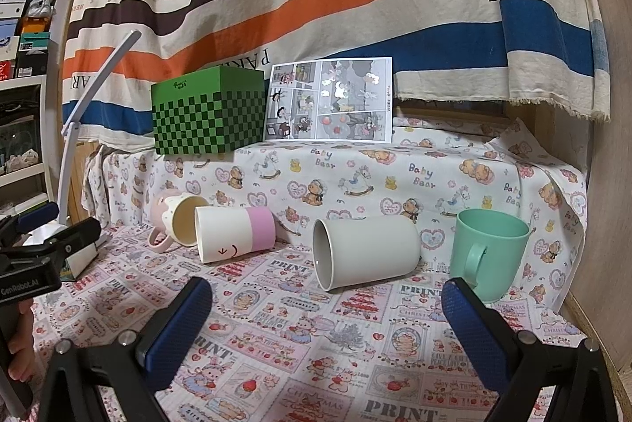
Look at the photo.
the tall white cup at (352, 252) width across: 6.9 cm
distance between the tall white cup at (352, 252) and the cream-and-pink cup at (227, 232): 16.8 cm
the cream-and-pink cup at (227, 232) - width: 6.8 cm
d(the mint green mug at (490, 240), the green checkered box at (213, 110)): 39.6 cm
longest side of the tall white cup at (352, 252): 13.2 cm
